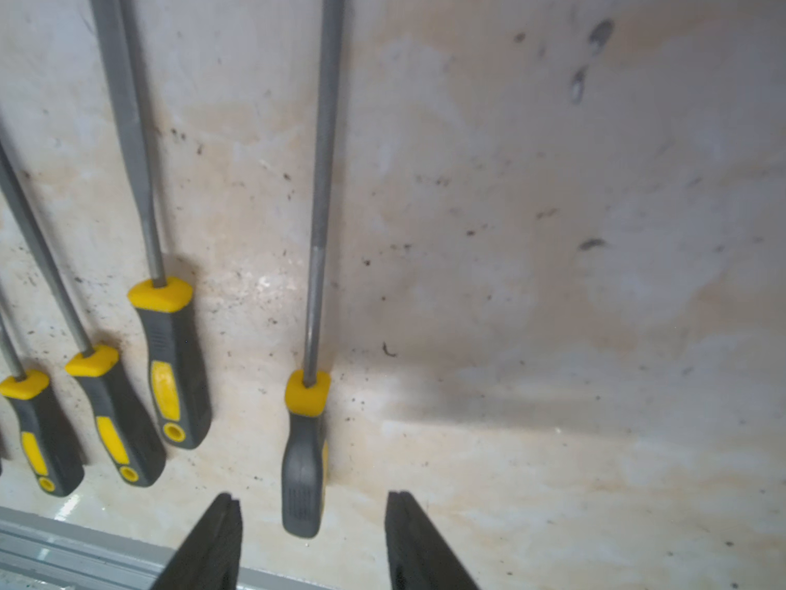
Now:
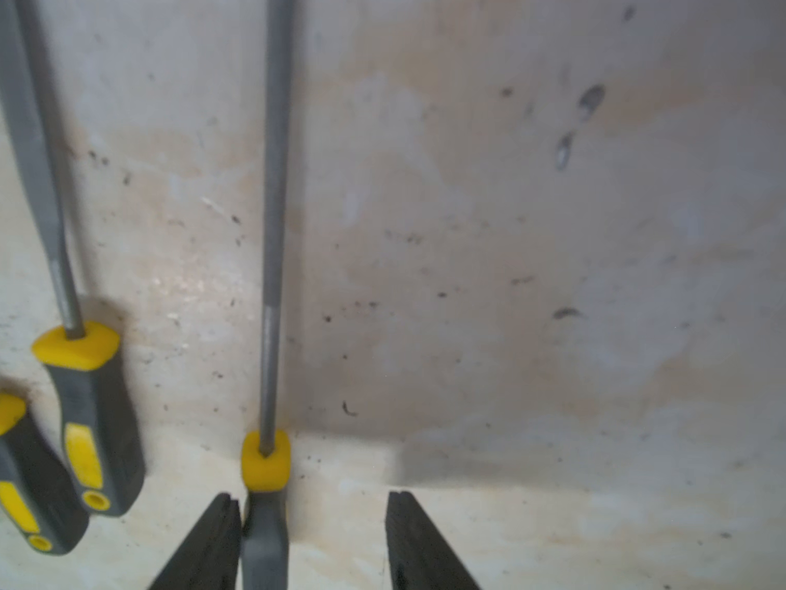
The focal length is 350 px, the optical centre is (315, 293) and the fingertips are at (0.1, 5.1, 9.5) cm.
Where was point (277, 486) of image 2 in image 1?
[314, 412]
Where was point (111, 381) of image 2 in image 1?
[186, 327]
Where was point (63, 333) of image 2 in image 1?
[150, 283]
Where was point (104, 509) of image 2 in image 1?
[180, 441]
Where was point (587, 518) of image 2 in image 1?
[633, 463]
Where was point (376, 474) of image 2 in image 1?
[417, 416]
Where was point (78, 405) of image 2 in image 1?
[161, 344]
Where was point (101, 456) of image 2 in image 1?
[179, 390]
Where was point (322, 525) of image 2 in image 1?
[367, 469]
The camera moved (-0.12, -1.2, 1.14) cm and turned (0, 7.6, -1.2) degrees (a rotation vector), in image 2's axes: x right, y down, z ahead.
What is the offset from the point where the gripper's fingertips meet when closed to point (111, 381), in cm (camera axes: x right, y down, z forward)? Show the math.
Same point in image 1: (186, 327)
Lens distortion: small
Corrected for the turn = (186, 327) rotated by (0, -7.6, 1.2) degrees = (129, 326)
Parallax in y = 326 − 381 = -55 px
Pixels from centre = 326 − 293 = 33 px
Depth = (focal length × move down − pixels from centre × move ahead) ÷ parallax = (350 × (-1.2) − 33 × 1.14) ÷ (-55) = (-420 − 37.62) ÷ (-55) = -457.62 ÷ (-55) = 8.3 cm
Right of the camera = (x − centre x) × depth ÷ focal length = (111 − 315) × 8.3 ÷ 350 = -4.8 cm
Down from the camera = (y − centre y) × depth ÷ focal length = (381 − 293) × 8.3 ÷ 350 = 2.1 cm
Offset = (right, down, depth) − fingertips = (-4.8, 2.1, 8.3) − (0.1, 5.1, 9.5) = (-4.9, -3.0, -1.2) cm
Would the fingertips close on that exact spot? no
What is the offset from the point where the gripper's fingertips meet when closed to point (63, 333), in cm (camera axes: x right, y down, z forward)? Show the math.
Same point in image 1: (150, 283)
Lens distortion: small
Corrected for the turn = (150, 283) rotated by (0, -7.6, 1.2) degrees = (89, 278)
Parallax in y = 278 − 333 = -55 px
Pixels from centre = 278 − 293 = -15 px
Depth = (focal length × move down − pixels from centre × move ahead) ÷ parallax = (350 × (-1.2) − (-15) × 1.14) ÷ (-55) = (-420 − (-17.1)) ÷ (-55) = -402.9 ÷ (-55) = 7.3 cm
Right of the camera = (x − centre x) × depth ÷ focal length = (63 − 315) × 7.3 ÷ 350 = -5.3 cm
Down from the camera = (y − centre y) × depth ÷ focal length = (333 − 293) × 7.3 ÷ 350 = 0.8 cm
Offset = (right, down, depth) − fingertips = (-5.3, 0.8, 7.3) − (0.1, 5.1, 9.5) = (-5.4, -4.3, -2.2) cm
Would the fingertips close on that exact spot? no
